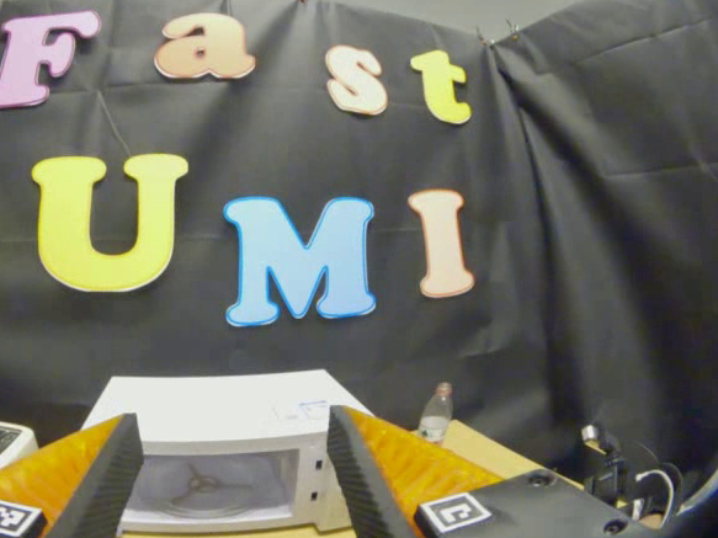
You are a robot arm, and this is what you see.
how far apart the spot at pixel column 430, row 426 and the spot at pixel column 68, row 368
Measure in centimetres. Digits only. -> 76.9
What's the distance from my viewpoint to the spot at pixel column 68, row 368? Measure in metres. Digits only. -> 0.624
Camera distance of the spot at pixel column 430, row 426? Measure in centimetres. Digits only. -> 77.0
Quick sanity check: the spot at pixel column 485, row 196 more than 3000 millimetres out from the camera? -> no
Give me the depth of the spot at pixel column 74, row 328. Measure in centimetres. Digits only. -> 63.6
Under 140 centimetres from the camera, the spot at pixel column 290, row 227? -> yes
